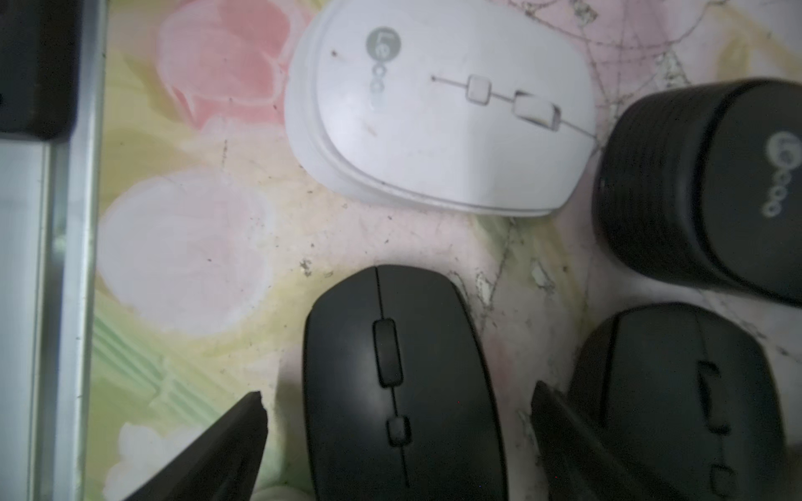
The left/right displacement of the neighbour black mouse seen at (x=673, y=391) relative to the tool tip is 8 centimetres right.
The camera is separated from the white Lecoo mouse seen at (x=433, y=113) by 7 centimetres.
The alignment correction needed for the white Lecoo mouse seen at (x=433, y=113) in the gripper frame is 1 centimetre right and 8 centimetres up.
